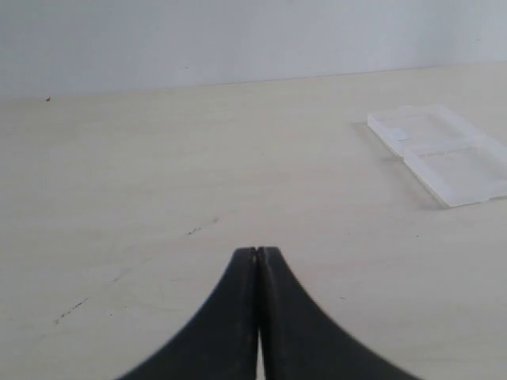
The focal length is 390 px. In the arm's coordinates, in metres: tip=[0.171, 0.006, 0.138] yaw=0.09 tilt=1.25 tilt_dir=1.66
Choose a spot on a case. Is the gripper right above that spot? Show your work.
Case: pixel (444, 151)
Going straight down, the gripper lands: below the image
Error right in the image ≈ 0.228 m
Error up in the image ≈ 0.310 m
Image right, in the arm's axes = (cos(yaw), sin(yaw)) = (cos(0.09), sin(0.09)) = (0.996, 0.090)
Image up, in the arm's axes = (-sin(yaw), cos(yaw)) = (-0.090, 0.996)
Move = error right × image right + error up × image up = 0.228 × (0.996, 0.090) + 0.310 × (-0.090, 0.996) = (0.199, 0.329) m
Target = tip + move = (0.171, 0.006) + (0.199, 0.329) = (0.370, 0.335) m
Distance to move = √(0.199² + 0.329²) = 0.385 m
Lined up (within 0.02 m)? 0.385 ≥ 0.02, so no
